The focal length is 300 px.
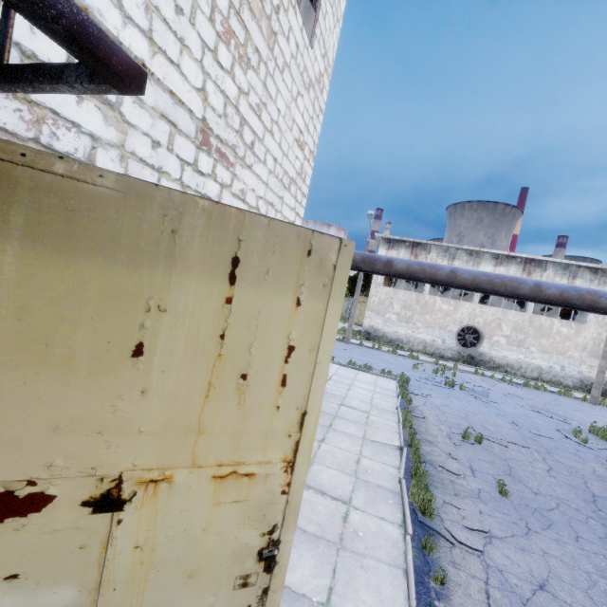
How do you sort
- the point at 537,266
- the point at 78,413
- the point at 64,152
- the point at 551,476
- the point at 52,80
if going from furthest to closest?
the point at 537,266 → the point at 551,476 → the point at 64,152 → the point at 78,413 → the point at 52,80

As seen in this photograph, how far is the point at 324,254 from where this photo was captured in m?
2.26

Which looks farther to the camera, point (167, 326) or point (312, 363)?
point (312, 363)

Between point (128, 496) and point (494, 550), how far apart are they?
639 centimetres

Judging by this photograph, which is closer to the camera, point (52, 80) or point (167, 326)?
point (52, 80)

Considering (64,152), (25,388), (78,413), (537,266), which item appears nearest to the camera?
(25,388)

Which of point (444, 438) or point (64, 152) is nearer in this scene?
point (64, 152)

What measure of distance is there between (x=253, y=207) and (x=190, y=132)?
1.76 meters

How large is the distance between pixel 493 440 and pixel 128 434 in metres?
11.9

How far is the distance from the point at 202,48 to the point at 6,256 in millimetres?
3088

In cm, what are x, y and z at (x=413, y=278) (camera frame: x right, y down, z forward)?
(349, -80, 966)

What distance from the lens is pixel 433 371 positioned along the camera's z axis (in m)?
19.9

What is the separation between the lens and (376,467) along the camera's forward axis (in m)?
7.23

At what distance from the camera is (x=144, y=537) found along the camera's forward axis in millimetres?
2010

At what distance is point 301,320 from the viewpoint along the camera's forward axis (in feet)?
7.39

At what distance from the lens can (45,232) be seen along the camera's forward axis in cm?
161

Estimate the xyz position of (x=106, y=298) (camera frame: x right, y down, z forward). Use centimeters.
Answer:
(-114, -3, 175)

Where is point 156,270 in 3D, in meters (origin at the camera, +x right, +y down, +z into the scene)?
(-0.89, -0.20, 1.84)

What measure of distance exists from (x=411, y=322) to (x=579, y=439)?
15.9 meters

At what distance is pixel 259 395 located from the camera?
86.6 inches

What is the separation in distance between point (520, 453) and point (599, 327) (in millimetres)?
21790

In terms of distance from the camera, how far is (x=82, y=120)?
231cm

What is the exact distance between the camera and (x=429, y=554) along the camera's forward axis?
487 cm
